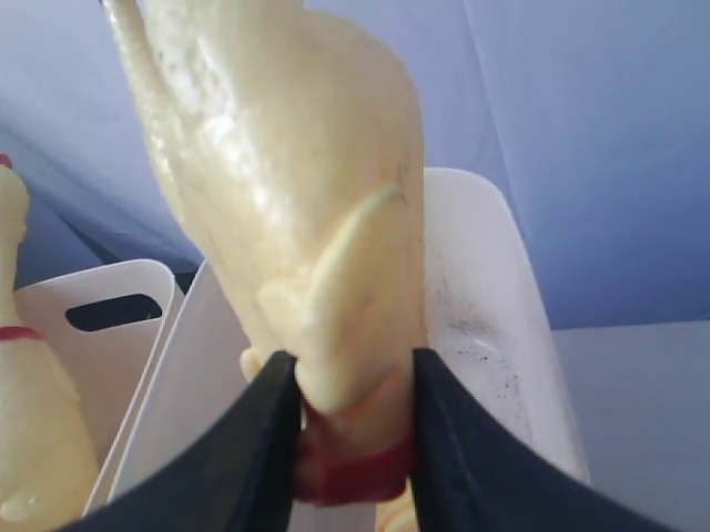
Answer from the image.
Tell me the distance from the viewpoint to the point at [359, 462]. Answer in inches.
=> 4.1 inches
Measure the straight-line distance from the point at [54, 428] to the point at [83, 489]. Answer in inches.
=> 1.5 inches
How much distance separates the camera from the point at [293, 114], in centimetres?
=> 10.9 centimetres
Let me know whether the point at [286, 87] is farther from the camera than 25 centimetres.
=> Nope
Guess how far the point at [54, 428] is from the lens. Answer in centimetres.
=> 30.9 centimetres
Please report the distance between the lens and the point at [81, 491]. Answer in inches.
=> 11.9 inches
